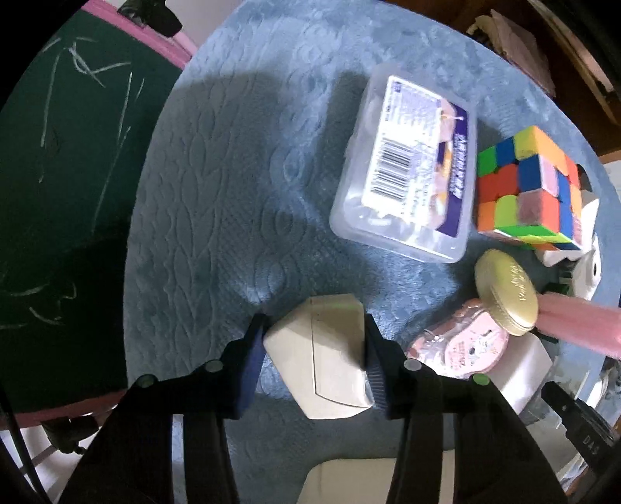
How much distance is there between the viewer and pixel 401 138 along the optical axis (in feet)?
0.35

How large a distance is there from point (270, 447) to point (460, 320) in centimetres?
16.3

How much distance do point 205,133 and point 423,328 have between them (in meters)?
0.19

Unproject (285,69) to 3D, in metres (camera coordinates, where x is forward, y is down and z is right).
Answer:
(0.129, -0.134, -0.018)

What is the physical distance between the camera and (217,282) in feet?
0.44

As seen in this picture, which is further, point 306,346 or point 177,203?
point 177,203

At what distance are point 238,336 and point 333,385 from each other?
6.4 cm

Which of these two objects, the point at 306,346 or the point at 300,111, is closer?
the point at 306,346

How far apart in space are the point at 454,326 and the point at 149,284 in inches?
7.88

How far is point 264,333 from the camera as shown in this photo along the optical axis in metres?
0.11

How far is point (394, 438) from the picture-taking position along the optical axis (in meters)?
0.14

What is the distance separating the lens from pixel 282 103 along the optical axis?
130 millimetres

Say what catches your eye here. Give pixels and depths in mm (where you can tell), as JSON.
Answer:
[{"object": "blue table", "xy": [217, 193], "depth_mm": 132}, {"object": "cream angular block", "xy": [321, 360], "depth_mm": 104}, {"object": "green chalkboard", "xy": [65, 174]}]

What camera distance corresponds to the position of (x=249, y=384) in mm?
83

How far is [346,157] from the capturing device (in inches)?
5.14

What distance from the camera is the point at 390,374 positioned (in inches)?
2.91

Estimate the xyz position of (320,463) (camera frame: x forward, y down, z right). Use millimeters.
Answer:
(137, 162, 8)
